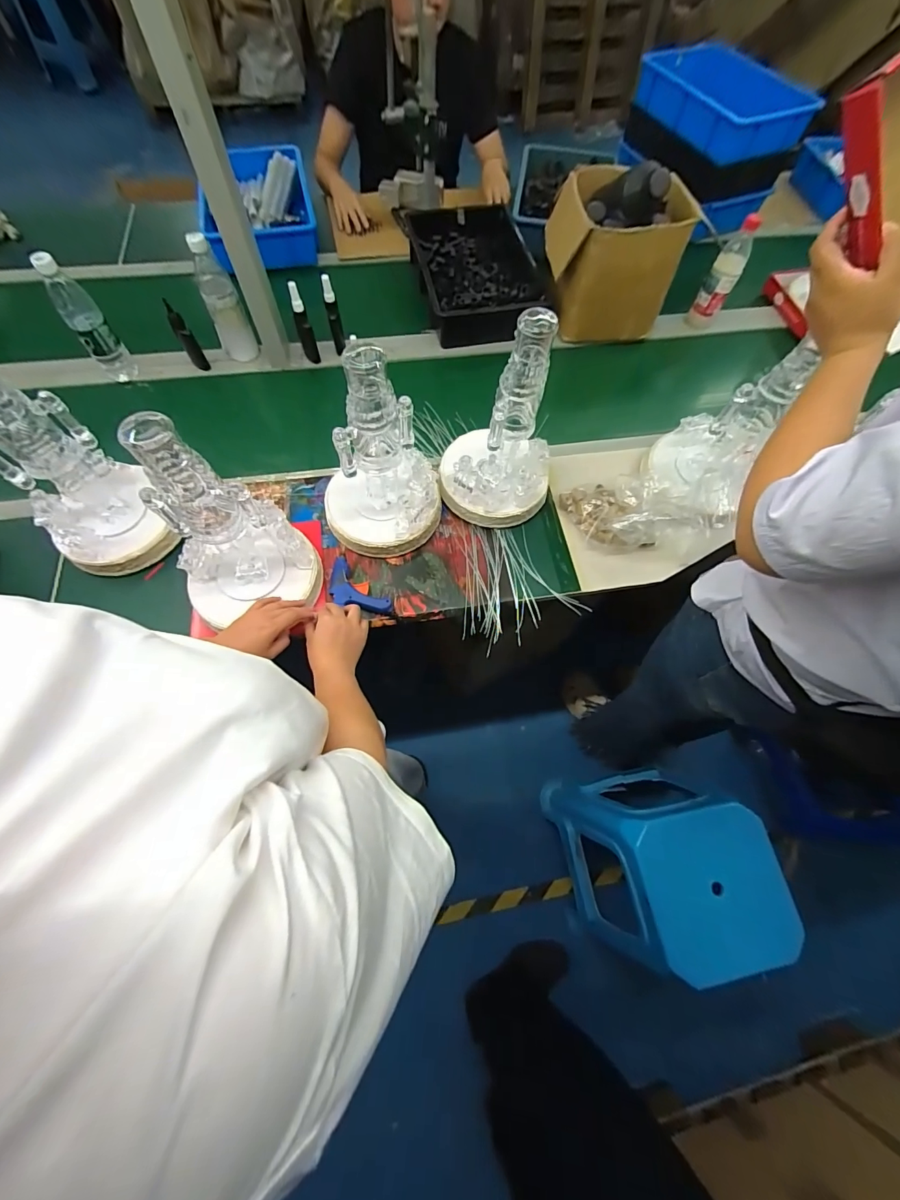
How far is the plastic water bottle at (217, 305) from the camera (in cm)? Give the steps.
Opposite edges: (194, 231), (248, 363)
True size ≈ 29.8 cm
Size in pixels = √((248 − 194)² + (363 − 231)²) = 143 px
Focal length ≈ 420 px
Distance from the camera = focal length × true size / size in pixels = 420 × 29.8 / 143 = 87.5 cm
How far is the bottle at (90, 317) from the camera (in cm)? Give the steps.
Opposite edges: (35, 251), (130, 382)
True size ≈ 31.7 cm
Size in pixels = √((130 − 35)² + (382 − 251)²) = 162 px
Distance from the camera = focal length × true size / size in pixels = 420 × 31.7 / 162 = 82.2 cm
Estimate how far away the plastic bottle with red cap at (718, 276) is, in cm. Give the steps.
Opposite edges: (757, 212), (697, 326)
True size ≈ 30.2 cm
Size in pixels = √((757 − 697)² + (326 − 212)²) = 129 px
Distance from the camera = focal length × true size / size in pixels = 420 × 30.2 / 129 = 98.3 cm
